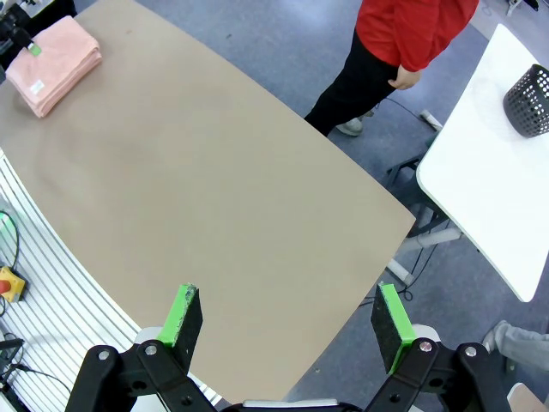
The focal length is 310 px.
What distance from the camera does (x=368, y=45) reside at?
0.83 metres

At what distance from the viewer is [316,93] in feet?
5.83

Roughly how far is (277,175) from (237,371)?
431mm

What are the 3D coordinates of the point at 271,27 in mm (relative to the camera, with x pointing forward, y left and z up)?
(1867, 29, 1255)

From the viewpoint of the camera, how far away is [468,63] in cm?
210.5

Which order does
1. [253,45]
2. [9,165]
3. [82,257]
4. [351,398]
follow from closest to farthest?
[82,257], [9,165], [351,398], [253,45]

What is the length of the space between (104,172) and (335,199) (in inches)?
21.12

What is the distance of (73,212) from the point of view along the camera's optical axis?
0.61m

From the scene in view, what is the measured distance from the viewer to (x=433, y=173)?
29.87 inches

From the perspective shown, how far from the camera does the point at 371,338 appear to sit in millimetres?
1532

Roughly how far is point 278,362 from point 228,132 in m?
0.52

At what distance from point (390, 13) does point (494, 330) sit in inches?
76.91

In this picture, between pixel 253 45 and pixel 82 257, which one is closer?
pixel 82 257

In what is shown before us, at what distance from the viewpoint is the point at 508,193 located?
0.79m

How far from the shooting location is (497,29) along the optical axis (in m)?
1.03

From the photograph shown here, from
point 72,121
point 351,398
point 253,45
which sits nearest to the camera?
point 72,121

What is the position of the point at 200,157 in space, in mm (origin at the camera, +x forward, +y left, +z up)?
(673, 168, 121)

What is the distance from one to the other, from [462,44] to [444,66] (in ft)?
1.70

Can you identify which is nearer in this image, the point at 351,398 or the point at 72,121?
the point at 72,121

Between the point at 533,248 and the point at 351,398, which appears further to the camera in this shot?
the point at 351,398

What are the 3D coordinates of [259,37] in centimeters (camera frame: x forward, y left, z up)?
(183.4, 10.8, 115.4)

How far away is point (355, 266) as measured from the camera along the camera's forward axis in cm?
66.5

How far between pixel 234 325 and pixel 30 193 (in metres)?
0.59
